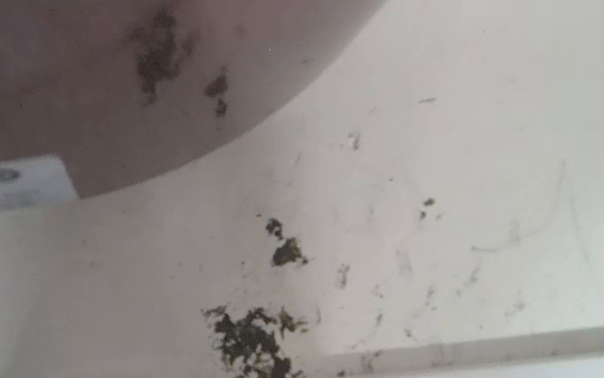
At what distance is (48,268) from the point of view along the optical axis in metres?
0.11

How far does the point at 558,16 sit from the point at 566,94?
2.2 centimetres

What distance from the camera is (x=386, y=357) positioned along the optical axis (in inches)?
5.41

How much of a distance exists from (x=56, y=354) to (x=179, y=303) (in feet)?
0.11

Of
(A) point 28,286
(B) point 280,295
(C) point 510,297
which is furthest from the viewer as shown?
(C) point 510,297

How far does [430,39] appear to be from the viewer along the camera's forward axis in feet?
0.53

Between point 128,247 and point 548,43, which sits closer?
point 128,247

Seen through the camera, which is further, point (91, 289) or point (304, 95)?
point (304, 95)

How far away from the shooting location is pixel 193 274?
0.404 ft

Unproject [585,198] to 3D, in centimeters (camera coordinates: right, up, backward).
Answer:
(7.7, -0.4, -16.7)

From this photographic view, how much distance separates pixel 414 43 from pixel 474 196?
0.144ft

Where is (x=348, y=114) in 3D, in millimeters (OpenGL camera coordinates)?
(11, 18, -149)

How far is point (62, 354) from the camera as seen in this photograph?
4.16 inches

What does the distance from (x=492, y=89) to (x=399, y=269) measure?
5.7cm

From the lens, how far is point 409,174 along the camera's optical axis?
15.2 cm

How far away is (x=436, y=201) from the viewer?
0.15 m

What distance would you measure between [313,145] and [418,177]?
0.102ft

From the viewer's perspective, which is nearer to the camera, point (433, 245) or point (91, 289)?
point (91, 289)

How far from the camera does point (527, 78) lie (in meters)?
0.17

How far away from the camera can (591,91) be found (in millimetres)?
175

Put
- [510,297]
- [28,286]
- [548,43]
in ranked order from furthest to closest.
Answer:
[548,43] → [510,297] → [28,286]

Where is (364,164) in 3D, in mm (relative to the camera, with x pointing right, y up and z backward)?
(15, 5, -148)
